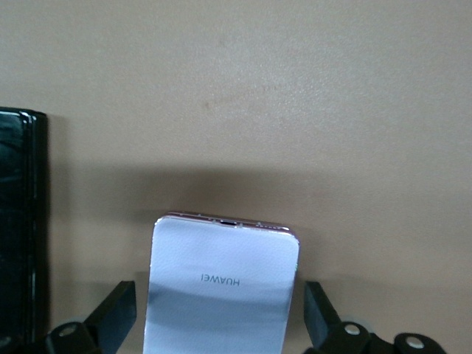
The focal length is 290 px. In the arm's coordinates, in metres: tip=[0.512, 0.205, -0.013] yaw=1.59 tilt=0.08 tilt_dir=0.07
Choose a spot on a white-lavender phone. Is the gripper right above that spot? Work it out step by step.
White-lavender phone: at (221, 291)
Spot straight below the gripper: (220, 288)
Gap right in the picture ≈ 0.002 m
Gap up in the picture ≈ 0.007 m
Picture right, in the arm's axes = (cos(yaw), sin(yaw)) = (cos(1.59), sin(1.59)) = (-0.019, 1.000)
Picture up, in the arm's axes = (-sin(yaw), cos(yaw)) = (-1.000, -0.019)
Move = gap right × picture right + gap up × picture up = 0.002 × (-0.019, 1.000) + 0.007 × (-1.000, -0.019) = (-0.007, 0.002) m
New position = tip + move = (0.512, 0.205) + (-0.007, 0.002) = (0.505, 0.207) m
Length of the move = √((-0.007)² + 0.002²) = 0.007 m
Lined up (within 0.02 m)? 0.007 < 0.02, so yes
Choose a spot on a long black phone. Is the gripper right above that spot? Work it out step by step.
Long black phone: at (19, 221)
Spot straight below the gripper: (220, 288)
Gap right in the picture ≈ -0.101 m
Gap up in the picture ≈ 0.045 m
Picture right, in the arm's axes = (cos(yaw), sin(yaw)) = (cos(1.59), sin(1.59)) = (-0.019, 1.000)
Picture up, in the arm's axes = (-sin(yaw), cos(yaw)) = (-1.000, -0.019)
Move = gap right × picture right + gap up × picture up = -0.101 × (-0.019, 1.000) + 0.045 × (-1.000, -0.019) = (-0.043, -0.102) m
New position = tip + move = (0.512, 0.205) + (-0.043, -0.102) = (0.469, 0.103) m
Length of the move = √((-0.043)² + (-0.102)²) = 0.111 m
Lined up (within 0.02 m)? 0.111 ≥ 0.02, so no
